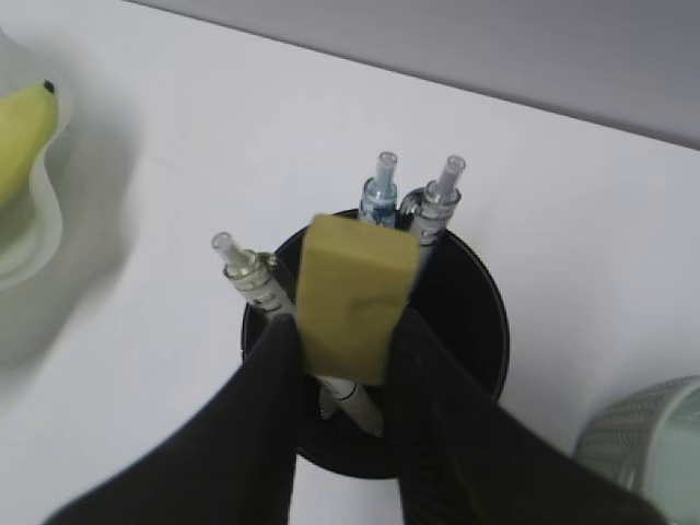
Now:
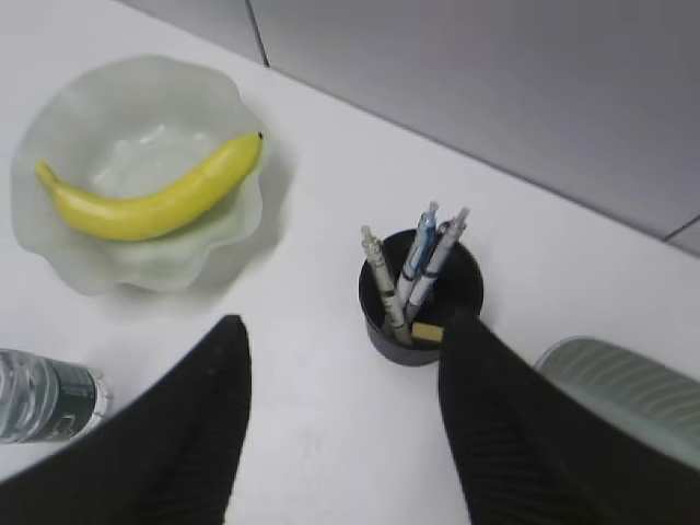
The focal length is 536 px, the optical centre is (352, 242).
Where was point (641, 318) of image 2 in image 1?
out of view
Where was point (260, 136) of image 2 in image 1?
[50, 88]
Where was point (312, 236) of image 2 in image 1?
[179, 247]
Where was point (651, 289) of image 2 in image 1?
out of view
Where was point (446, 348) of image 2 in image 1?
on the gripper
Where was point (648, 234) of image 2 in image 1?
out of view
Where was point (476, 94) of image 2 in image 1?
out of view
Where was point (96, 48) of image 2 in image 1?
out of view
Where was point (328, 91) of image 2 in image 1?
[177, 2]
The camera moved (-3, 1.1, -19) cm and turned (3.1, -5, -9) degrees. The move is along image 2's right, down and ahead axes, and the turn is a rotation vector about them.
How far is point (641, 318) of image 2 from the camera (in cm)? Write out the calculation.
Match in image 1: out of view, so can't triangulate
Depth ≈ 44.6 cm
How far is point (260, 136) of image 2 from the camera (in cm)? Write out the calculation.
Match in image 1: (50, 88)
Lens distortion: small
Without the rotation = (50, 88) rotated by (-3.1, 5, 9) degrees = (136, 85)
Shift in x = 136 - 260 = -124 px
Pixels from centre = 136 - 352 = -216 px
Depth = (focal length · move right - pixels from centre · move ahead) / shift = (536 · (-3) - (-216) · (-19)) / (-124) = (-1608 - 4104) / (-124) = -5712 / (-124) = 46.1 cm
